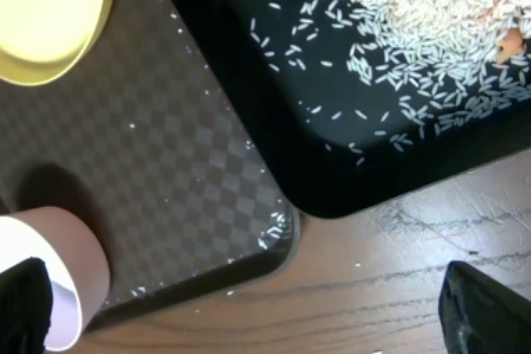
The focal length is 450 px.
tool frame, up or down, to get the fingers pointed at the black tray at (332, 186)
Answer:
down
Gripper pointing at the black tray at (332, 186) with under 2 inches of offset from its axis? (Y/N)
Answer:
N
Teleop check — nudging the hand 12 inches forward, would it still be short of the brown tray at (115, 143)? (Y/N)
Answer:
N
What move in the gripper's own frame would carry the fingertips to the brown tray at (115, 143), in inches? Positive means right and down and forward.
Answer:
-3.6, 2.9, 8.9
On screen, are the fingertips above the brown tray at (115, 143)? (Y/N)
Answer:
N
